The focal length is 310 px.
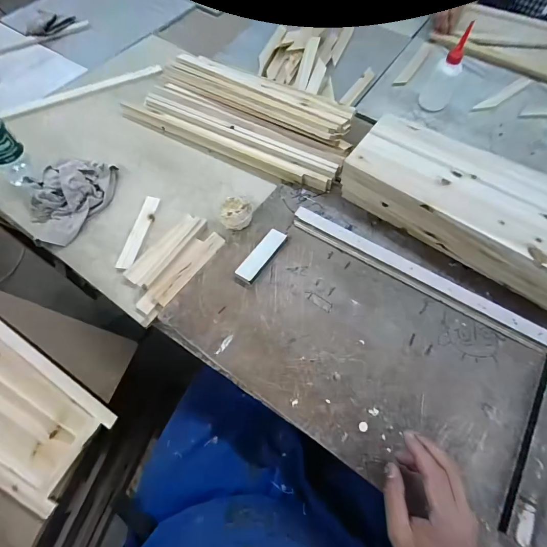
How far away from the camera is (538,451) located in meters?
0.41

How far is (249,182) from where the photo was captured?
0.63 meters

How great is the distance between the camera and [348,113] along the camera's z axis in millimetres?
630

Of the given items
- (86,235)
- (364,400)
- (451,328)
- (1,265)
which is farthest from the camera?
(1,265)

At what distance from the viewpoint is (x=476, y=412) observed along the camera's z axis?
17.17 inches

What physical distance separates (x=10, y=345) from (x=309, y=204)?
774 millimetres

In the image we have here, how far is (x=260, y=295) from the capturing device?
1.679 feet

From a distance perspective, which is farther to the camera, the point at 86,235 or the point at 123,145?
the point at 123,145

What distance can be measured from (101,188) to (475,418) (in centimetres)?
72.3

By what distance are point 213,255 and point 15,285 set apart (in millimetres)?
1123

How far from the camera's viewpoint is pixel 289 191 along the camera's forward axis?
612 mm

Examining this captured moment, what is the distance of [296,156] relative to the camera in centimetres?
61.2

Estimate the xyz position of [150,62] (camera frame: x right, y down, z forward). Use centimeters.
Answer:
(-30.1, -51.4, 75.0)

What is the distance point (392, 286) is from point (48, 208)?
628 millimetres

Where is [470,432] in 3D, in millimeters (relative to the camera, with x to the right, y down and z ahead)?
(271, 219, 423)

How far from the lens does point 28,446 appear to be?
25.72 inches

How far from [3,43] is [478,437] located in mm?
1336

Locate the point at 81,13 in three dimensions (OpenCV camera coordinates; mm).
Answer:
(-534, -724, 856)

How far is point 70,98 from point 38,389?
0.67 metres

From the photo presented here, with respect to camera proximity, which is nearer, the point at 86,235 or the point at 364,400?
the point at 364,400

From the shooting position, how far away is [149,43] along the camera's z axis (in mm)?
781

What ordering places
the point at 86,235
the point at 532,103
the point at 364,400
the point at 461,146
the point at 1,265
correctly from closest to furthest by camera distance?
the point at 364,400
the point at 86,235
the point at 461,146
the point at 532,103
the point at 1,265

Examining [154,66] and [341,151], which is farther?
[154,66]
